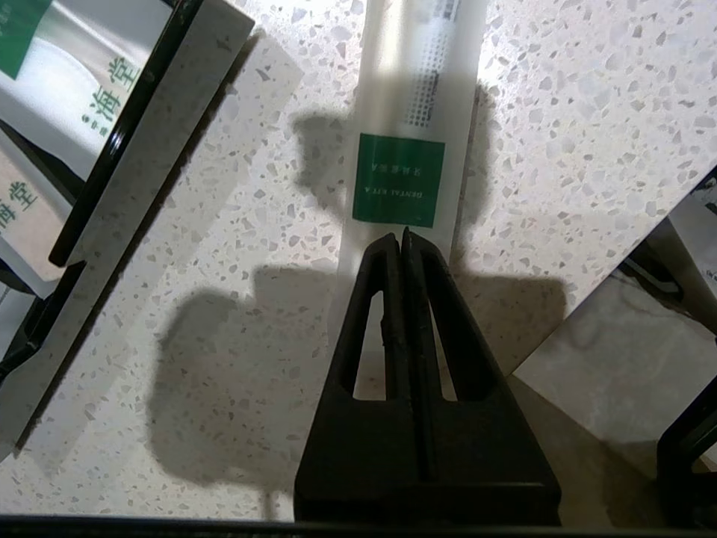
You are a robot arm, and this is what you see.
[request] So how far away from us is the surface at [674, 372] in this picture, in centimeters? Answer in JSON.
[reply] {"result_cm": 113.5}
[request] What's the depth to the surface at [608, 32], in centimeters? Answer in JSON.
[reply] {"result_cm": 15.1}
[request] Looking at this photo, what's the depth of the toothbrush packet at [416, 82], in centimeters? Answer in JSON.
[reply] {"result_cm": 14.9}
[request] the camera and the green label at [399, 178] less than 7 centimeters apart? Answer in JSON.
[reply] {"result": false}
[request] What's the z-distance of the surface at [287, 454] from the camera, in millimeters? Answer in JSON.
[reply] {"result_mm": 209}
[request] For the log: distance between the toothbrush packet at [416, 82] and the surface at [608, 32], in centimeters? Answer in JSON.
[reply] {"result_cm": 6.3}
